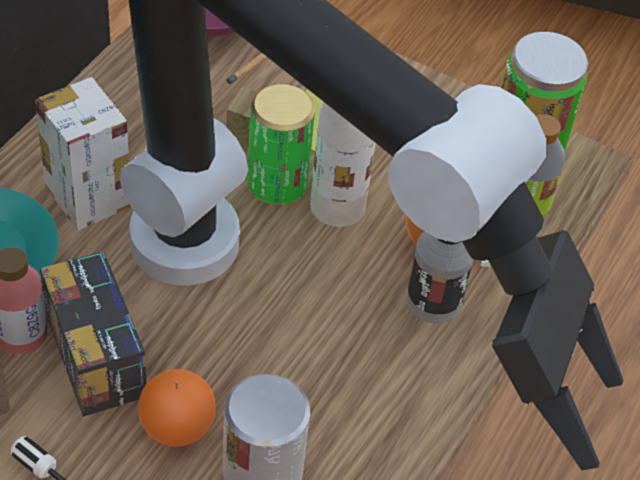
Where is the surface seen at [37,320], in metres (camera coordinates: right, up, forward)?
(-0.268, -0.076, 1.308)

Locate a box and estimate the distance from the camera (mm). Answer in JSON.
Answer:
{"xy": [83, 151], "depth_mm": 1353}

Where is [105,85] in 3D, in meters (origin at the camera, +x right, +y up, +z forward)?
(-0.245, 0.176, 1.573)

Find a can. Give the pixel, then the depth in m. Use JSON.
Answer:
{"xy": [280, 144], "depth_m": 1.400}

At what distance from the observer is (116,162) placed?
1.394 metres

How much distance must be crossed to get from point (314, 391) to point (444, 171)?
0.384 m

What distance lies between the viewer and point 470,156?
1014mm

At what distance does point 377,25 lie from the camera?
2.980 meters

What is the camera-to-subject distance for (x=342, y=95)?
3.487 feet

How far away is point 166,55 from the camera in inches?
47.10

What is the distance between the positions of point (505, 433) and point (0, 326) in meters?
1.232

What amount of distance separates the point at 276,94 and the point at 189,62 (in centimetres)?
21.3

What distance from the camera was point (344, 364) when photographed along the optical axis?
1.351 metres

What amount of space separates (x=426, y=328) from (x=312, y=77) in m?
0.398

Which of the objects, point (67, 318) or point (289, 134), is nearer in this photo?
point (67, 318)

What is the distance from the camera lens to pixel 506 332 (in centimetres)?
105.3

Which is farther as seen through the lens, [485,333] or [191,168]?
[485,333]

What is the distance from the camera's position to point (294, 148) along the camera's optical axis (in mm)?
1408

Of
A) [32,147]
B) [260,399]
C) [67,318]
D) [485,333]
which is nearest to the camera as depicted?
[260,399]
